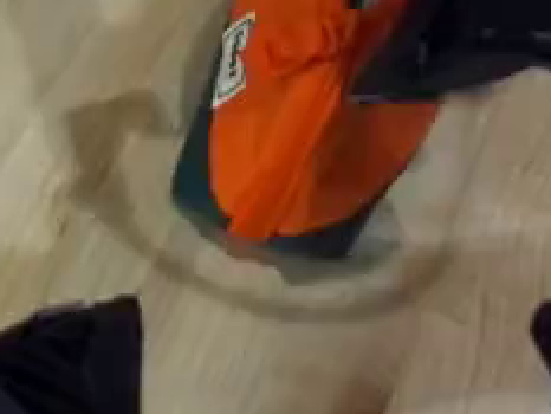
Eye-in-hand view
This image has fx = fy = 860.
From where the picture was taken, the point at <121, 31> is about 39.8 centimetres away.
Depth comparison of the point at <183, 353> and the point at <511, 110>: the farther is the point at <511, 110>.
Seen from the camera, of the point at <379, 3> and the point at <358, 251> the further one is the point at <358, 251>.
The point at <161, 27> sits 40.4 centimetres from the camera.
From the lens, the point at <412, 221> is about 38.0 centimetres away.
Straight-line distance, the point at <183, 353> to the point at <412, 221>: 11.7 centimetres.
